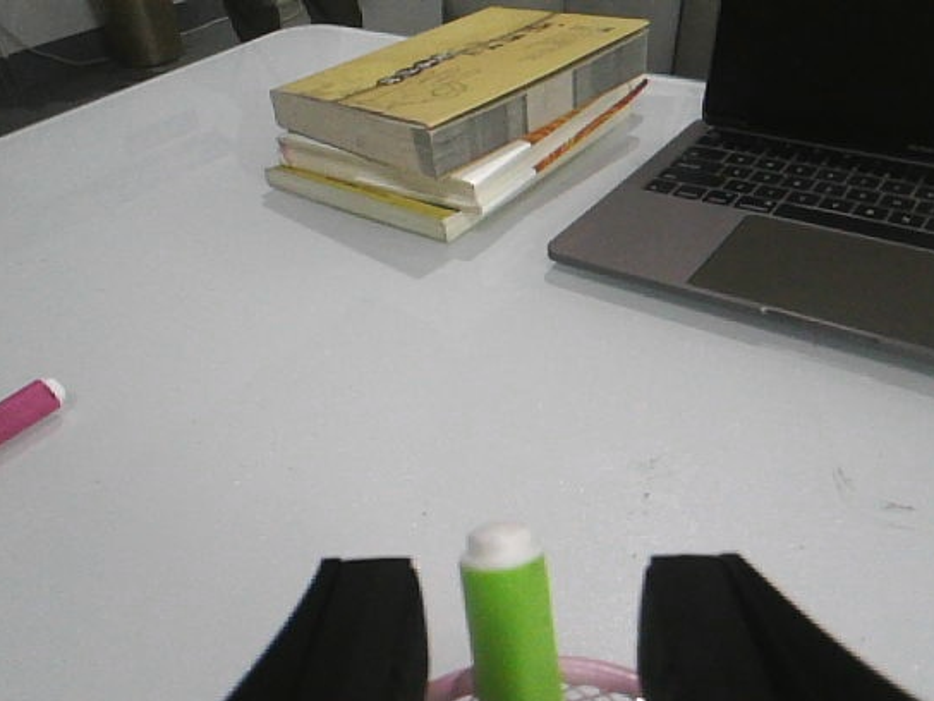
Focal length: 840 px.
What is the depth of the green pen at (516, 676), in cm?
11.1
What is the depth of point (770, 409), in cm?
36.6
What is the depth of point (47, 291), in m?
0.474
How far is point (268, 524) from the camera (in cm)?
32.7
